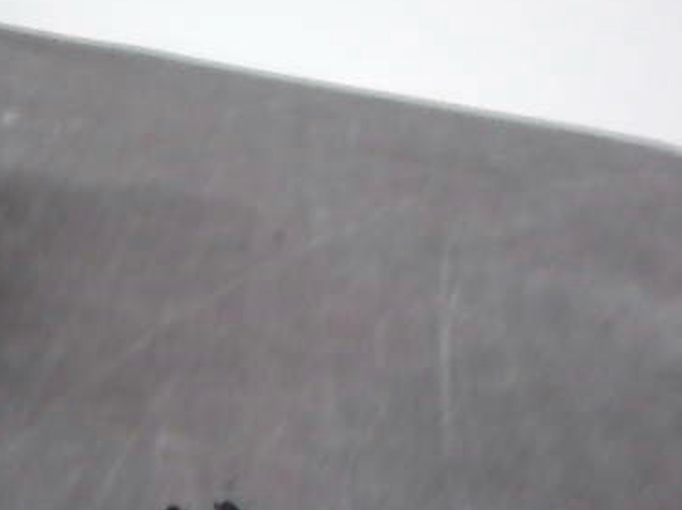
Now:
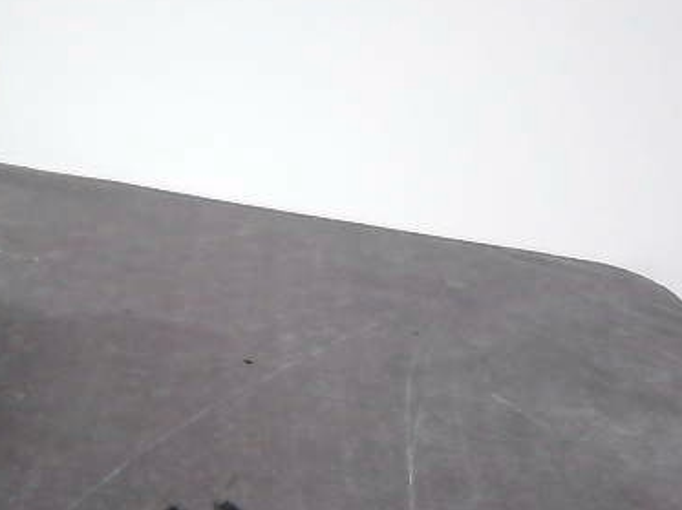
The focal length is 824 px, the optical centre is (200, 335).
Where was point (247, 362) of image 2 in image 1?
[277, 236]
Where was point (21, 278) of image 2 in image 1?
[41, 147]
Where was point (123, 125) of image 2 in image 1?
out of view
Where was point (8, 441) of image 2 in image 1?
[30, 311]
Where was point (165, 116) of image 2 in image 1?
out of view
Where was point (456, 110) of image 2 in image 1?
out of view
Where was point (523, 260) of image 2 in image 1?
[570, 137]
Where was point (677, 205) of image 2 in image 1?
out of view
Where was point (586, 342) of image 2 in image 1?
[633, 222]
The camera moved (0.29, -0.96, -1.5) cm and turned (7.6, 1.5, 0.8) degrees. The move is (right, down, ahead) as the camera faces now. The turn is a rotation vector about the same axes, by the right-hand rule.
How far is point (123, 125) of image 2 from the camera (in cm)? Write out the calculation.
In image 1: out of view, so can't triangulate
Depth by eye ~ 70.0 cm
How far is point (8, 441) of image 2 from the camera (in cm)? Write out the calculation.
In image 1: (30, 311)
Lens distortion: small
Without the rotation = (30, 311) rotated by (-7.6, -1.5, -0.8) degrees = (7, 423)
Parallax in y = 423 - 441 = -18 px
Pixels from centre = 423 - 335 = 88 px
Depth = (focal length * move down - pixels from centre * move ahead) / parallax = (824 * (-0.96) - 88 * (-1.5)) / (-18) = (-791.04 - (-132)) / (-18) = -659.04 / (-18) = 36.6 cm
